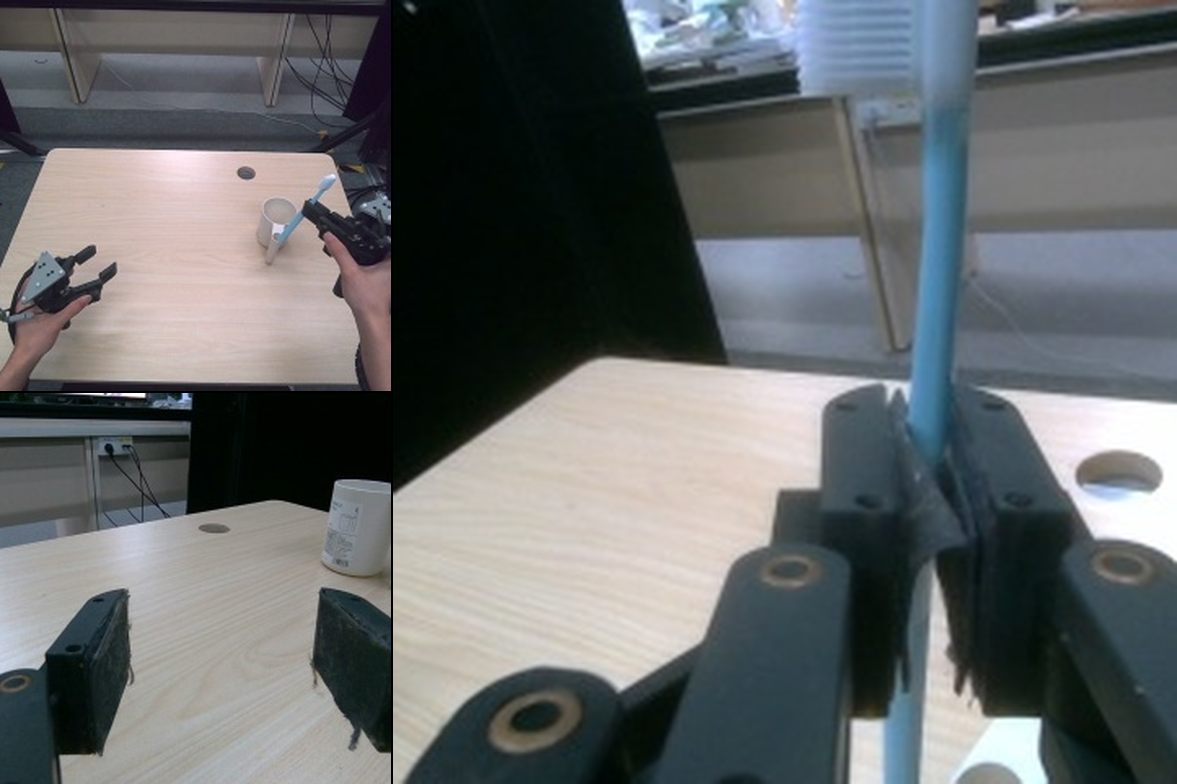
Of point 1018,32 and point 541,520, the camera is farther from point 1018,32.
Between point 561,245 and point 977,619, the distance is 157.0 cm.
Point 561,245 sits 154.6 cm from the camera.
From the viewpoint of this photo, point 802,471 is 52.9 cm away.
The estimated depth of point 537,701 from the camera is 5.8 cm.
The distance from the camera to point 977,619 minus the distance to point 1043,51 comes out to -132.2 cm.
